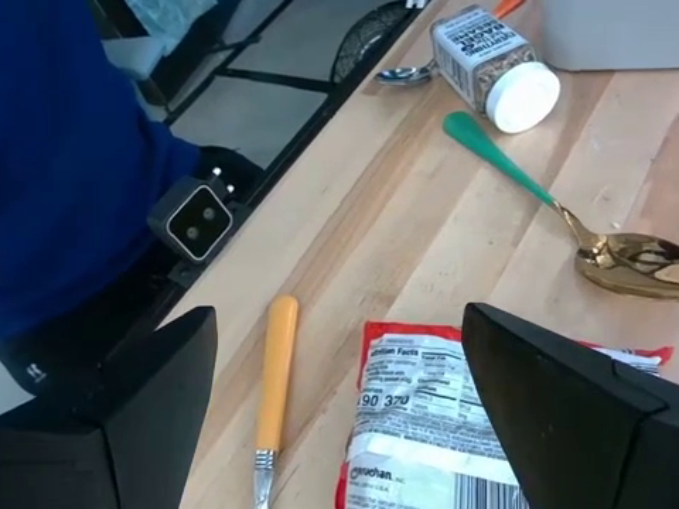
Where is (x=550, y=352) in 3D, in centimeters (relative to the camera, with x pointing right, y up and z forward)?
(3.6, -1.7, 8.1)

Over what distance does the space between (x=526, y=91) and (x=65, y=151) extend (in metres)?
0.515

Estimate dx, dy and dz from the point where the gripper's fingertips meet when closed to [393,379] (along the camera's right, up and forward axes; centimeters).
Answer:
(2.3, -4.1, 11.1)

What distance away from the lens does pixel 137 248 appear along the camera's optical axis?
666 millimetres

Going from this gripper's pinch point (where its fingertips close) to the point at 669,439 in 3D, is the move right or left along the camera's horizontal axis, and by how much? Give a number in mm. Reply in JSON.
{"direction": "right", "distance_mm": 37}

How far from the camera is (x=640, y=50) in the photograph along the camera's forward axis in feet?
1.022

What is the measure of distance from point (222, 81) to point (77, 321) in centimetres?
181.9

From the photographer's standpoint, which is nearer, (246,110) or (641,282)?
(641,282)

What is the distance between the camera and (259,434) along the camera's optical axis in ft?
0.816

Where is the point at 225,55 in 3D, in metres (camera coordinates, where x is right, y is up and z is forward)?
(-0.591, 1.028, 2.342)

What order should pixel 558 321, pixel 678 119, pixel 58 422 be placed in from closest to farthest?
1. pixel 58 422
2. pixel 558 321
3. pixel 678 119

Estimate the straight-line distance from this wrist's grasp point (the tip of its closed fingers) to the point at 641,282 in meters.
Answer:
0.171

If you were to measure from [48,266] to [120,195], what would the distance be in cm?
13.2

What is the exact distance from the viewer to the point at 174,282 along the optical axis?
13.32 inches

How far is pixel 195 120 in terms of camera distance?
206.5cm

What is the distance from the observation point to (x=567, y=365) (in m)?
0.076

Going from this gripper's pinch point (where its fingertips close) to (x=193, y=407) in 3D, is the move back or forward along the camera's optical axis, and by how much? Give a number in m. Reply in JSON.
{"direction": "back", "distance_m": 0.022}

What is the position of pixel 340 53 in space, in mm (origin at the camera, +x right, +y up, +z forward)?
(0, 507, 1160)

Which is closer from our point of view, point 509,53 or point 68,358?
point 509,53

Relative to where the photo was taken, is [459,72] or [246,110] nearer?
[459,72]

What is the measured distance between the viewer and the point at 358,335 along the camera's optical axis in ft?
0.893

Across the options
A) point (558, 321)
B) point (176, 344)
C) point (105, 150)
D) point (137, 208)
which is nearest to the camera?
point (176, 344)

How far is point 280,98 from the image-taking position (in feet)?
6.423

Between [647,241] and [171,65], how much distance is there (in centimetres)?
238.7

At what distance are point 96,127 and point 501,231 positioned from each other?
1.708 ft

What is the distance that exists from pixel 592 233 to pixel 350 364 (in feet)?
0.501

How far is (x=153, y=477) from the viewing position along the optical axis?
71 millimetres
